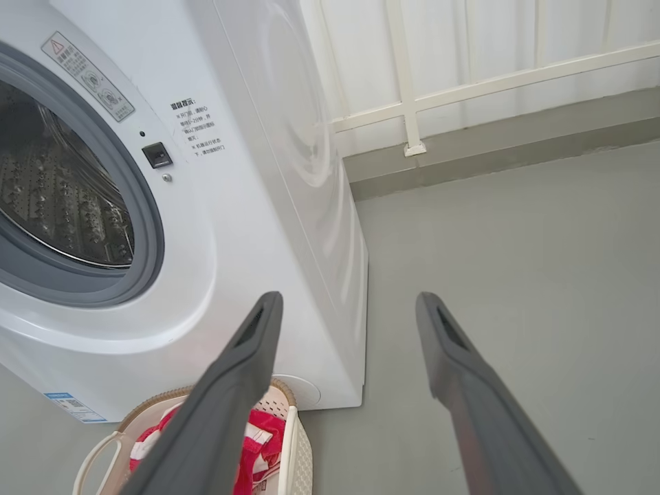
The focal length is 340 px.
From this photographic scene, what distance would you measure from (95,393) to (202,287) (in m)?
0.375

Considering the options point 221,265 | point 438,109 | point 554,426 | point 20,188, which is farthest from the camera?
point 438,109

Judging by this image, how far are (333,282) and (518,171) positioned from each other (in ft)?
2.688

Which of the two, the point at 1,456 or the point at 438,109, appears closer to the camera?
the point at 1,456

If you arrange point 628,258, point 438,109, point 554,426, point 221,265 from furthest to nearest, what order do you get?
1. point 438,109
2. point 628,258
3. point 554,426
4. point 221,265

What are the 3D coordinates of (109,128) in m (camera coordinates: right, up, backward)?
(-0.212, 0.115, -0.323)

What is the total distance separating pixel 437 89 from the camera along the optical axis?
3.542 ft

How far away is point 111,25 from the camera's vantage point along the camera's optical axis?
0.252 meters

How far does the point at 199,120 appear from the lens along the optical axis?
0.943 feet

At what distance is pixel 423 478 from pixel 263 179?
0.441 m

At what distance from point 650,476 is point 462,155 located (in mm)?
874

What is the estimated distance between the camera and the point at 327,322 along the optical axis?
438 millimetres

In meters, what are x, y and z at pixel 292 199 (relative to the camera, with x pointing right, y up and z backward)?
(-0.042, 0.054, -0.380)

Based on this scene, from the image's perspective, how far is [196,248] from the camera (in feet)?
1.289

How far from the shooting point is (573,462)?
0.405m

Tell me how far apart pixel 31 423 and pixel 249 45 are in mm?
976

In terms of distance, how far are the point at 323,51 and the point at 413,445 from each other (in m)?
1.054

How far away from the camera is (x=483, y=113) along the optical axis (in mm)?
1131

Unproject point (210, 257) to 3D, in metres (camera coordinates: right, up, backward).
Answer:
(-0.136, -0.012, -0.386)

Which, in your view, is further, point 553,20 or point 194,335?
point 553,20

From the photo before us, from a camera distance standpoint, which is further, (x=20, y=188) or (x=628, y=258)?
(x=628, y=258)

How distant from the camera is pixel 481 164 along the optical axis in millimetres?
1036

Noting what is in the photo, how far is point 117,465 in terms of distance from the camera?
47.6 centimetres
